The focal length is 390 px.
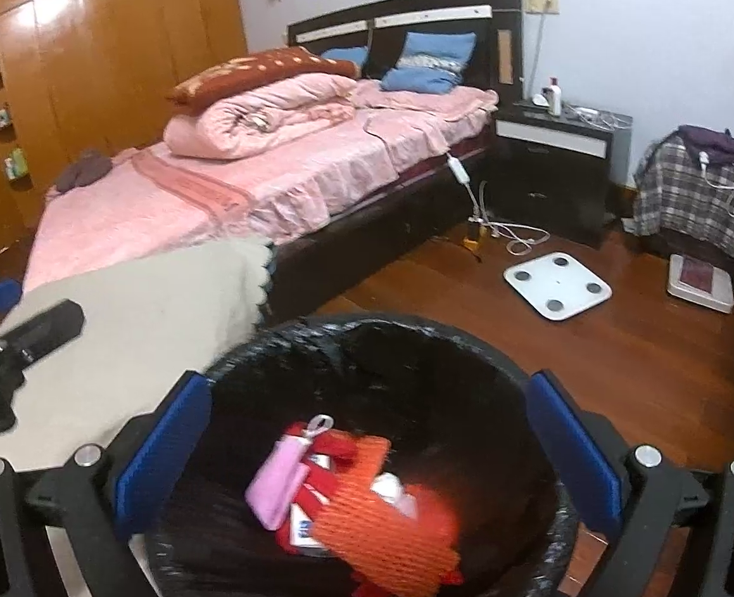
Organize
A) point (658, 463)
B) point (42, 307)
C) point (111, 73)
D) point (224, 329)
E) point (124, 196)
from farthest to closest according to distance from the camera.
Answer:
1. point (111, 73)
2. point (124, 196)
3. point (42, 307)
4. point (224, 329)
5. point (658, 463)

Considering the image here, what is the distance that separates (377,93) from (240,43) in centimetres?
227.4

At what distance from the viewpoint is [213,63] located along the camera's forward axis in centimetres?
290.2

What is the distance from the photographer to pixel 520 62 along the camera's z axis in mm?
1390

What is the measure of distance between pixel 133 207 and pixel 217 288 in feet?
2.643

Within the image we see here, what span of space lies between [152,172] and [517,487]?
1.635 meters

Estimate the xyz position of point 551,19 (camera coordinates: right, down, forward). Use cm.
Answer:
(79.7, -116.9, 119.9)

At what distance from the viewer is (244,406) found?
1.165 ft

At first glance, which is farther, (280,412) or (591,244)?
(591,244)

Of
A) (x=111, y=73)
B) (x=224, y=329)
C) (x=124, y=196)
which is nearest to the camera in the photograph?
(x=224, y=329)

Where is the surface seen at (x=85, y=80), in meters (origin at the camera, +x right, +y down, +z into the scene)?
(-2.349, -1.742, 2.193)

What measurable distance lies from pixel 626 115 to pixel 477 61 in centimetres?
72.6

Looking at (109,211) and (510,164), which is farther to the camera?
(510,164)

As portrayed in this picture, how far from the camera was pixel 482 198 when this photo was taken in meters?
1.527

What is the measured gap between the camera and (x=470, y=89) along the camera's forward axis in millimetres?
1533

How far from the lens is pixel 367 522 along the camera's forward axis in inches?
11.29

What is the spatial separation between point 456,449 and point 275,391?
0.188 metres

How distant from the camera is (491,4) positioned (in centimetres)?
131.8

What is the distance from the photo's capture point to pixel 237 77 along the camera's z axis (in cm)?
112.6

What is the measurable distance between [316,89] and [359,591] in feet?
4.921

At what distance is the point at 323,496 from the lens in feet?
1.001

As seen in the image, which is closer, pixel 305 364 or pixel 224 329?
pixel 305 364

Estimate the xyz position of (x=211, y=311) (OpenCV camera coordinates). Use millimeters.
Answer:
(-206, 19, 485)
